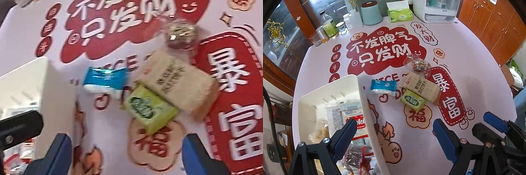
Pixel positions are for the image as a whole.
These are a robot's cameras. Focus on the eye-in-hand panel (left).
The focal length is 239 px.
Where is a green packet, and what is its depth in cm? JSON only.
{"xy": [149, 108], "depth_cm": 31.0}
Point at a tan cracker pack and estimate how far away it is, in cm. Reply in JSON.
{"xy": [180, 84], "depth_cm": 31.1}
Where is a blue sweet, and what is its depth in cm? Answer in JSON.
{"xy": [106, 81], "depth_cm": 37.0}
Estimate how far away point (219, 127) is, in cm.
27.0
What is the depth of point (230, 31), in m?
0.33
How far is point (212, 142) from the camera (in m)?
0.26
